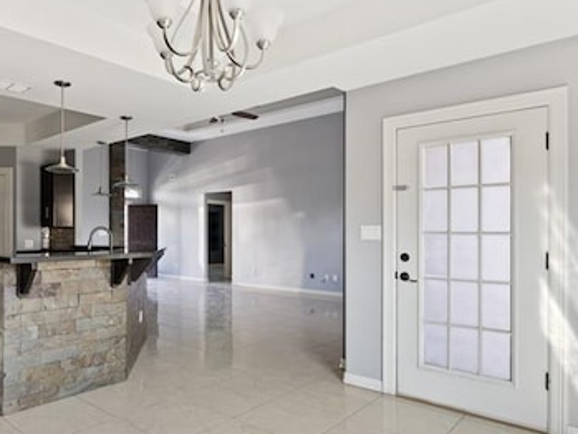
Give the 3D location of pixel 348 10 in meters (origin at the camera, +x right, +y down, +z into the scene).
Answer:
(0.33, -1.25, 2.97)

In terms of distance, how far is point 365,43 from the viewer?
9.72 feet

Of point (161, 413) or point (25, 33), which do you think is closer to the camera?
point (25, 33)

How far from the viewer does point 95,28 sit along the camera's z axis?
2.83 m

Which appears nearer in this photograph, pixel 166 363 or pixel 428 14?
pixel 428 14

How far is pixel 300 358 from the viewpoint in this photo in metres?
4.62

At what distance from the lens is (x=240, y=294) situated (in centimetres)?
899

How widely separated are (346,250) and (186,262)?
7.71 m

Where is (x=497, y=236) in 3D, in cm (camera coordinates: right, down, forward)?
(132, 13, 339)

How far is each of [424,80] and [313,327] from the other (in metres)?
3.57

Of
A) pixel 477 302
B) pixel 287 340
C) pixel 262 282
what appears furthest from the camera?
pixel 262 282

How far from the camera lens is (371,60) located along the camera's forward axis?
3.26 metres

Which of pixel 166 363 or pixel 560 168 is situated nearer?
pixel 560 168

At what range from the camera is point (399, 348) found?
3708 millimetres

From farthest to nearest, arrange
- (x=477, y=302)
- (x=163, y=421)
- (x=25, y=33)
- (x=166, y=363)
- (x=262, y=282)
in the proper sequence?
(x=262, y=282) > (x=166, y=363) > (x=477, y=302) > (x=163, y=421) > (x=25, y=33)

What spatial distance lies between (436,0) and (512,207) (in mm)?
1415

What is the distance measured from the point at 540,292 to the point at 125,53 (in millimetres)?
3103

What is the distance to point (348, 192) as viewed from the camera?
396cm

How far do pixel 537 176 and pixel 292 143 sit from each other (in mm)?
6352

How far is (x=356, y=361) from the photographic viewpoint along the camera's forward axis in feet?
12.7

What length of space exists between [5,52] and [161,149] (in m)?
7.44

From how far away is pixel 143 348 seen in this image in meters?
4.66

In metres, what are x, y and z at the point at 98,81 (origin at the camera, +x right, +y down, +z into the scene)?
(-1.48, -1.05, 3.37)
